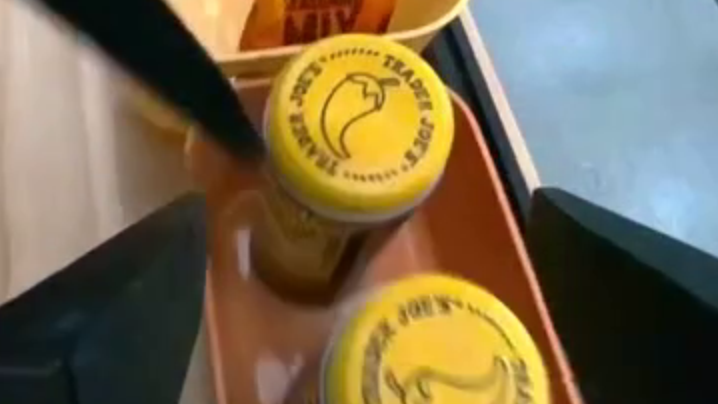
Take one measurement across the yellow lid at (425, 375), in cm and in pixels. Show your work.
Real size ≈ 4.6 cm
Opposite edges: (324, 377), (546, 374)
Apparent size = √((546 − 324)² + (377 − 374)²) = 222 px
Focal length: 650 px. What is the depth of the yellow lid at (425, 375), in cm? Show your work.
Depth = focal length × real size / apparent size = 650 × 4.6 / 222 = 13.5 cm
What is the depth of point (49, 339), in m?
0.06
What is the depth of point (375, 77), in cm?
16.7
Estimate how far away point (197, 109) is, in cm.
8.4
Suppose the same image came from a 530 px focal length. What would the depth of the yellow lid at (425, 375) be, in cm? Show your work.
Depth = focal length × real size / apparent size = 530 × 4.6 / 222 = 11.0 cm
